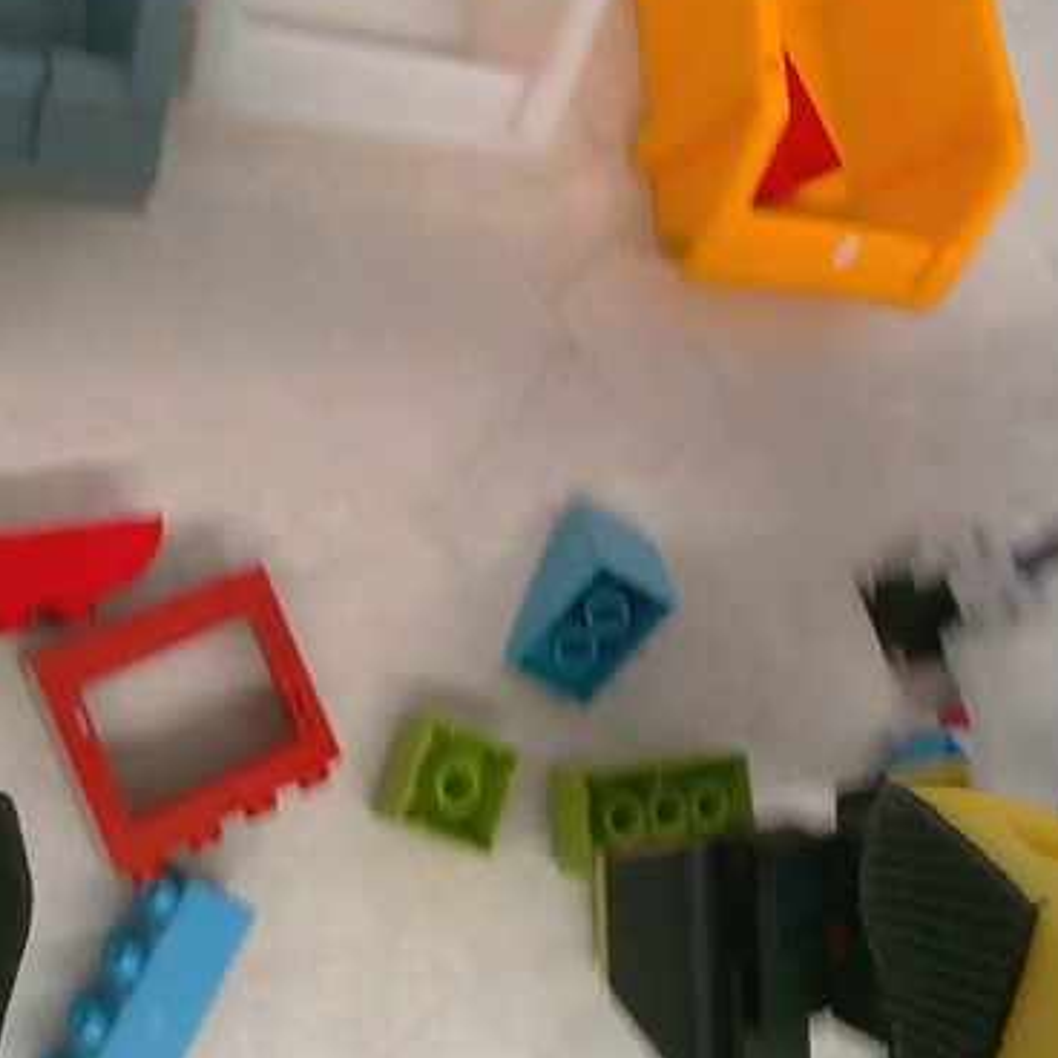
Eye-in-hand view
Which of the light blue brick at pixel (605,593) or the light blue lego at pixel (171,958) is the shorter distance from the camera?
light blue lego
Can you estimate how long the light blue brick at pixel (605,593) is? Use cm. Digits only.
5.8
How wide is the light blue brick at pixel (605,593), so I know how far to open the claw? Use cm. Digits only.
3.9
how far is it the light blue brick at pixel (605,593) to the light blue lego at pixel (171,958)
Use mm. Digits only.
158
